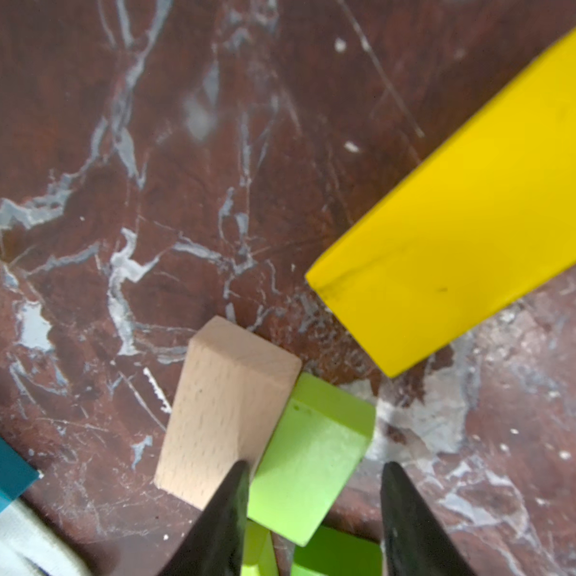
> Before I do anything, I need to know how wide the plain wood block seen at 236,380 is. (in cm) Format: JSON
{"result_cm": 2.9}
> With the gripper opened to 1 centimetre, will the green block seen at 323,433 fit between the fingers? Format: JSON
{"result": false}
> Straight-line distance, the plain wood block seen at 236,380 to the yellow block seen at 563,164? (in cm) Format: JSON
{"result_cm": 8.0}
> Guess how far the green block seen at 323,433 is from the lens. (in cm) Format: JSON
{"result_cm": 8.6}
